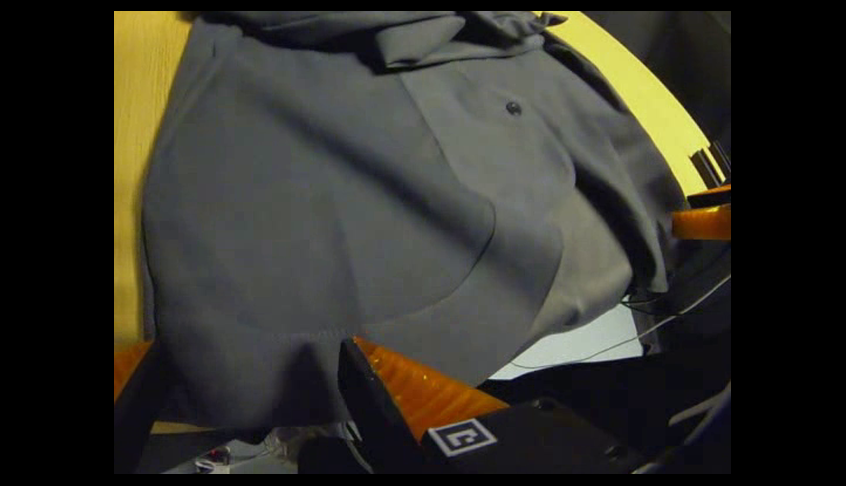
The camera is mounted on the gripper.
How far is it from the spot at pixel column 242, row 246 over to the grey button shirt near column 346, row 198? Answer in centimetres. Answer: 6.8
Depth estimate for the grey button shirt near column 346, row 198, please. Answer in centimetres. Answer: 21.0
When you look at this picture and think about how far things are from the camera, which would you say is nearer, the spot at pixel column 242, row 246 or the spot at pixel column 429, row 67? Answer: spot at pixel column 242, row 246
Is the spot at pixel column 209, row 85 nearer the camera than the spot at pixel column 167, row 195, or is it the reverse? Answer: spot at pixel column 167, row 195
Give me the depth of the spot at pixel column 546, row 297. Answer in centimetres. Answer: 23.3
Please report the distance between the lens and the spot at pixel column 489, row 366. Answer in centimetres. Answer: 20.0
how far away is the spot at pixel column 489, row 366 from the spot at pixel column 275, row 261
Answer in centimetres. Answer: 13.6
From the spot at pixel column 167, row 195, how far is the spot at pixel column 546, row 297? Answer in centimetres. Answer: 23.9
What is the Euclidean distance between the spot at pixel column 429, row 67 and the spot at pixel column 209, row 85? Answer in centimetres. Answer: 19.2
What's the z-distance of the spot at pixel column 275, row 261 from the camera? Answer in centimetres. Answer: 17.6
